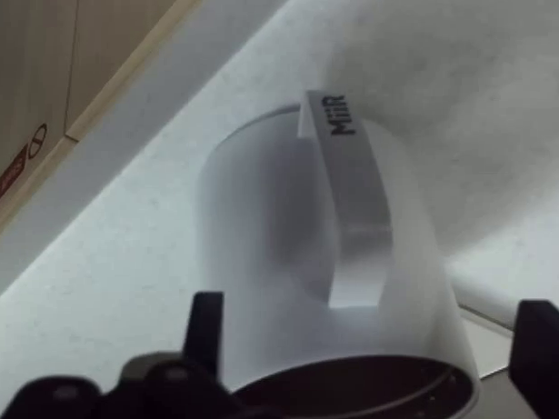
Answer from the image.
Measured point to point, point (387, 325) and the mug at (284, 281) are 3.2 centimeters apart.
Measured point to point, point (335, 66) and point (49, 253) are 14.7 centimeters apart.
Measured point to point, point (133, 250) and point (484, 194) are 15.1 centimeters apart.
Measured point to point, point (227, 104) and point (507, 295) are 20.1 centimeters apart.
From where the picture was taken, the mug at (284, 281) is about 19.2 centimeters away.
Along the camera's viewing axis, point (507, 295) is 35.2 centimeters out.
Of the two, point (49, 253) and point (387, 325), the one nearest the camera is point (387, 325).
